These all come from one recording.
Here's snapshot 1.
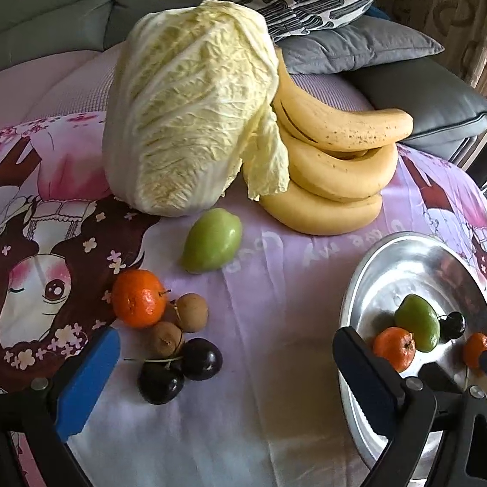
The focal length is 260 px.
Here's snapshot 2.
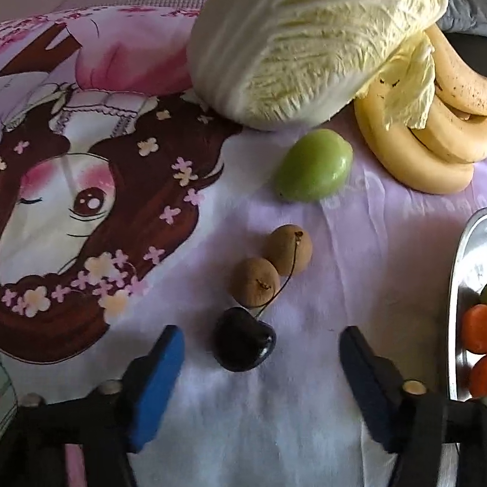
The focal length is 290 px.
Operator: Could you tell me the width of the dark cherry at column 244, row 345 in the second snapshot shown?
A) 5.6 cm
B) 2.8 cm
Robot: B
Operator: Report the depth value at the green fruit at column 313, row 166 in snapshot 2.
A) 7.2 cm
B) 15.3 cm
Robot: B
